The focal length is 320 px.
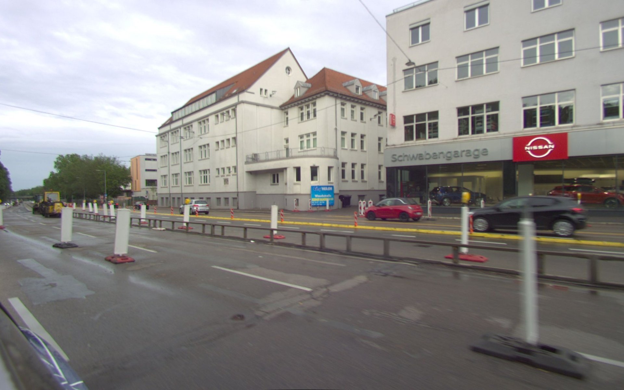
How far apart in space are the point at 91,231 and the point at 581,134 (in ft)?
94.0

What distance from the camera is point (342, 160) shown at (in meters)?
40.1

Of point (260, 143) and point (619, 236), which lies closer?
point (619, 236)

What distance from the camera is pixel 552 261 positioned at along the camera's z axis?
728cm

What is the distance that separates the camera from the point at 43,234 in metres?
14.7

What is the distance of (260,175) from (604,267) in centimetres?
3736

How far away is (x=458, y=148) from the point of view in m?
24.7

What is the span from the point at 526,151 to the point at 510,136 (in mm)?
1441

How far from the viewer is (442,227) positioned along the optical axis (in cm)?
1441

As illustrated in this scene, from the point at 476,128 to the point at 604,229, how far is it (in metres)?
15.9

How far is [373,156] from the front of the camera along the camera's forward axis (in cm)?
4393

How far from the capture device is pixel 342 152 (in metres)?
40.1

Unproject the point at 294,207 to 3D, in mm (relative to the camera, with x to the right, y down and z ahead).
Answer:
(-1425, 1495, 35556)

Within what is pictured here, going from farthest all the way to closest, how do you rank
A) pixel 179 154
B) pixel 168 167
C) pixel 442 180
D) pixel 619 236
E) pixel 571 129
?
pixel 168 167 > pixel 179 154 > pixel 442 180 > pixel 571 129 > pixel 619 236

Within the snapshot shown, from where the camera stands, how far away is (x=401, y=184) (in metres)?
29.2

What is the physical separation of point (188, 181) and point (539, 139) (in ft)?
159

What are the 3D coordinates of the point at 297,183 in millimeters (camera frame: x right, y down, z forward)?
(-1014, -1140, 35236)

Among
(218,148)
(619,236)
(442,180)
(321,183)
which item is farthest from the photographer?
(218,148)

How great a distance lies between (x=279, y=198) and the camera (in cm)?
3936

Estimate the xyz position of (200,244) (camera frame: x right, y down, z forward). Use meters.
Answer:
(-3.50, 1.62, 10.62)

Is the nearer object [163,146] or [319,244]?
[319,244]

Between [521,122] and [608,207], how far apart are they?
14232mm

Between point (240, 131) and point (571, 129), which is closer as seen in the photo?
point (571, 129)
